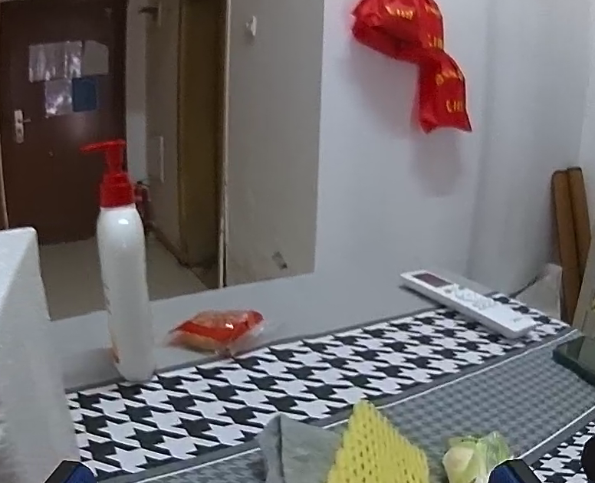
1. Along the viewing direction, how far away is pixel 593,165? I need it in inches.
Approximately 83.2 inches.
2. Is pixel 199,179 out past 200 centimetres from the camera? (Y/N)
Y.
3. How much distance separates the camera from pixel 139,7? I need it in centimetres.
About 336.1 centimetres from the camera.
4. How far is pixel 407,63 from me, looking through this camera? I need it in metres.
1.513 metres, roughly.
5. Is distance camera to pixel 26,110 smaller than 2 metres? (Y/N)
N.
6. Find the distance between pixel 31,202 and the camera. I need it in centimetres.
Maybe 332.1 centimetres.
